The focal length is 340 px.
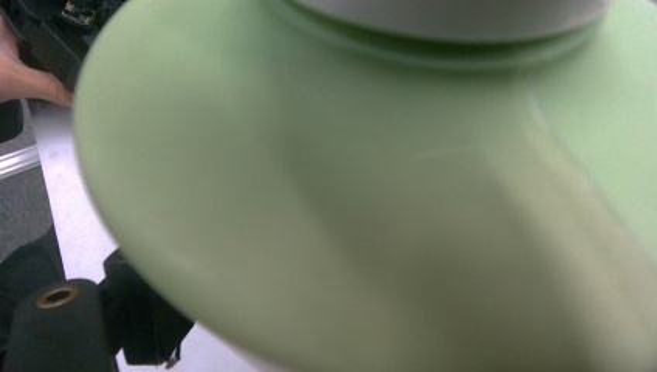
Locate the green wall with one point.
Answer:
(372, 192)

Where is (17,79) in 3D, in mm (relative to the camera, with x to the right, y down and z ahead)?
(-229, -78, 248)

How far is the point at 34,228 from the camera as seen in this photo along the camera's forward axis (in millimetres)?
1043

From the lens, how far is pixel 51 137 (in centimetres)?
27.8

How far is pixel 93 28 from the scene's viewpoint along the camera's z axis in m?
0.238

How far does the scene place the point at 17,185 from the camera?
1121mm

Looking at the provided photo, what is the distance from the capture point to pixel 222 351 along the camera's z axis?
0.613ft

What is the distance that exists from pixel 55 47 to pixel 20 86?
5.6 cm

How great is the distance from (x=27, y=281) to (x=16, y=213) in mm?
1062

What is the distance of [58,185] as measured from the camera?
252 millimetres

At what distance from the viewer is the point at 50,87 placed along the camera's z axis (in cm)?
24.6

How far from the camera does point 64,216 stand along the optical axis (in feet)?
0.780

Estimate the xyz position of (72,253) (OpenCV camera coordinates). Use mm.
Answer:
(-170, 45, 222)

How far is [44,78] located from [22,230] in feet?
3.622
